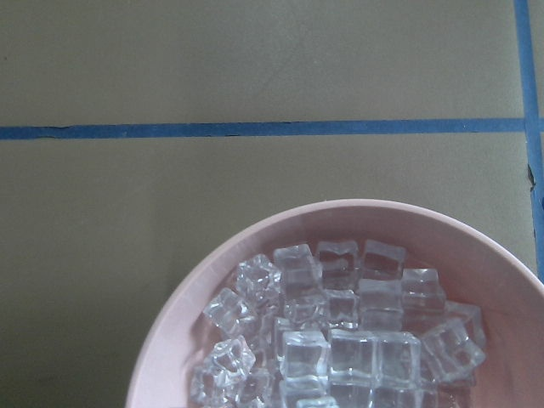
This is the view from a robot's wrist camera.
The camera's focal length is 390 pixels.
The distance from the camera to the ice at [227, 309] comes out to 21.5 cm.
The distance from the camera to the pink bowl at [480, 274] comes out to 19.5 cm.
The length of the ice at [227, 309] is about 3.0 cm.
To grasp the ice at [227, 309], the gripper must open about 1.9 cm.
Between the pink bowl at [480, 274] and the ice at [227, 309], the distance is 13.2 cm.
